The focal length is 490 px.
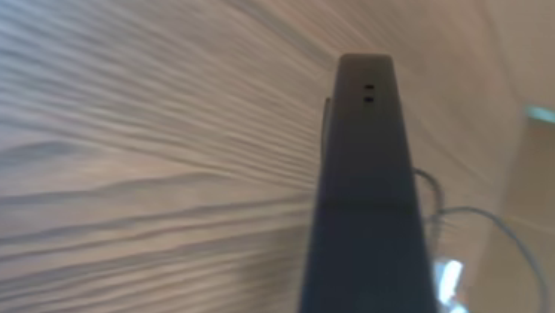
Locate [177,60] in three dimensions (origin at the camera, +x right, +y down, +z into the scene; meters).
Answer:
(-0.044, -0.043, 0.224)

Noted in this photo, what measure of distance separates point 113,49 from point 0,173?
61mm

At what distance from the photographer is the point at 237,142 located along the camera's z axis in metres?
0.269

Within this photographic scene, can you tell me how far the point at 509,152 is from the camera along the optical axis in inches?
34.28

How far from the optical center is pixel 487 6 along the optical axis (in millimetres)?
542

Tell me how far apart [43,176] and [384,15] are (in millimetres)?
267

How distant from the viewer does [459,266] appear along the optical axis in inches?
26.43

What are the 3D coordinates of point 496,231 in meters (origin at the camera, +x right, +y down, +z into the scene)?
(0.452, 0.155, 0.953)

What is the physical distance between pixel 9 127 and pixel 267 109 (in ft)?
0.453

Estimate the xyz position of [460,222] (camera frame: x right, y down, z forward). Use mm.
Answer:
(283, 102, 719)

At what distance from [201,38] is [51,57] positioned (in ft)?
0.233

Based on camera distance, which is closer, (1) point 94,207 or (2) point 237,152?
(1) point 94,207

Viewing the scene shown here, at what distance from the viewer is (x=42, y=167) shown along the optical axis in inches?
7.40

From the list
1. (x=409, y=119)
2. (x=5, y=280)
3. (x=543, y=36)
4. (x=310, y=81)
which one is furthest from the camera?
(x=543, y=36)

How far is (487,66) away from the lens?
1.994 feet

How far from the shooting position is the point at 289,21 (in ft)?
0.912

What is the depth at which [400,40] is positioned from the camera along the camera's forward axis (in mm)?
394

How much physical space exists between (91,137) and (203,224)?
85mm

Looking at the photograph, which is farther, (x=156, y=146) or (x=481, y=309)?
(x=481, y=309)

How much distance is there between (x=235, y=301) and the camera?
30.6 cm

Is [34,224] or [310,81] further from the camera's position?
[310,81]

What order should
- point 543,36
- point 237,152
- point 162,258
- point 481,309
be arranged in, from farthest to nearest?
point 481,309, point 543,36, point 237,152, point 162,258

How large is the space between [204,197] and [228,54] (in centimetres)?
7.5
